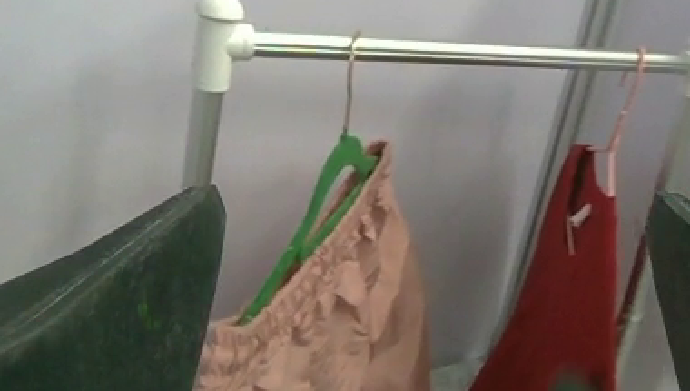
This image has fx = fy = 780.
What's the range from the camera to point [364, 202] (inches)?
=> 26.8
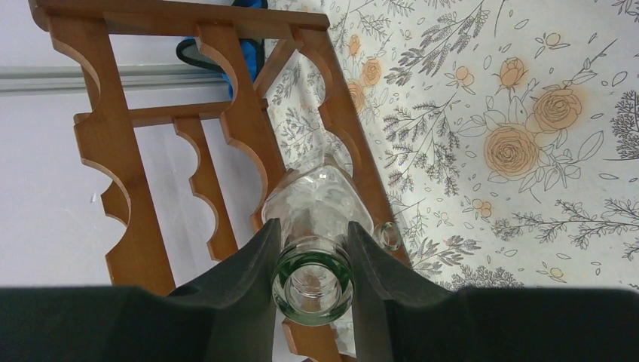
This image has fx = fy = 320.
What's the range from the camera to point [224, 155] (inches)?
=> 23.2
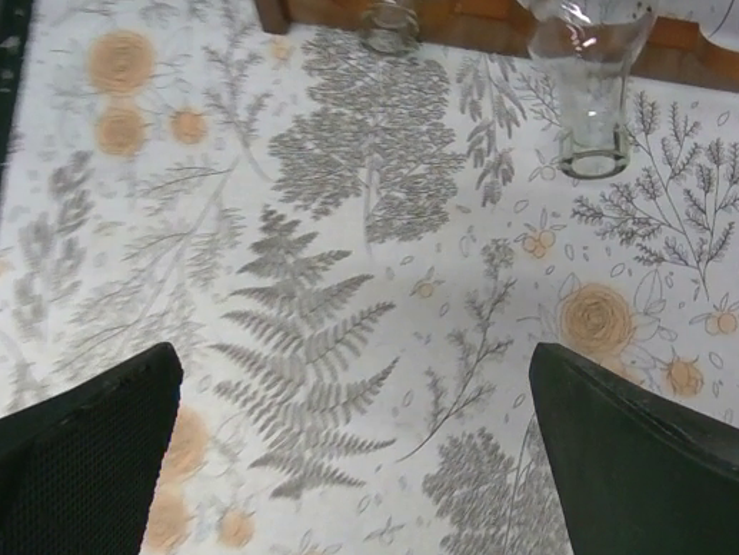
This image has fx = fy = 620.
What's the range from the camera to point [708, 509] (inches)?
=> 3.0
